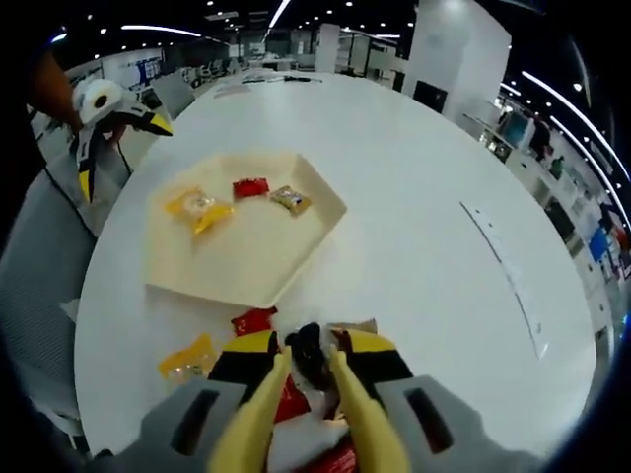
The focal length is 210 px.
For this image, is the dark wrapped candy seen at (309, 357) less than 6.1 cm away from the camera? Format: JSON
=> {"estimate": false}
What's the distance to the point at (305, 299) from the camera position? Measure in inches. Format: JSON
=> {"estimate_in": 6.6}
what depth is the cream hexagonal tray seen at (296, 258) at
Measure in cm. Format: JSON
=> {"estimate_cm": 18.4}
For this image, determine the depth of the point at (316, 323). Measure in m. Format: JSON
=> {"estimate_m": 0.154}
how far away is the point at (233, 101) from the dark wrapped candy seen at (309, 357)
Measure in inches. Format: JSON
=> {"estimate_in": 28.4}
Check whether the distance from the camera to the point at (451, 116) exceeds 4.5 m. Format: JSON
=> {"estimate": false}
